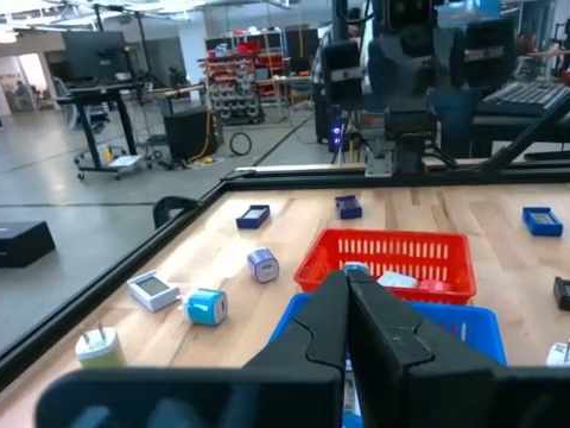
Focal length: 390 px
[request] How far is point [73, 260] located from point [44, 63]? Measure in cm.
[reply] 380.7 centimeters.
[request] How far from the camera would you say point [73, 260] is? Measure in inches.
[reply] 98.5 inches.
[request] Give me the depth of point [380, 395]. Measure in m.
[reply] 0.071 meters.
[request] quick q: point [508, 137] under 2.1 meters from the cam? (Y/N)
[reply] Y.
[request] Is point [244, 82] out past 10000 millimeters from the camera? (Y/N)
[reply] N.
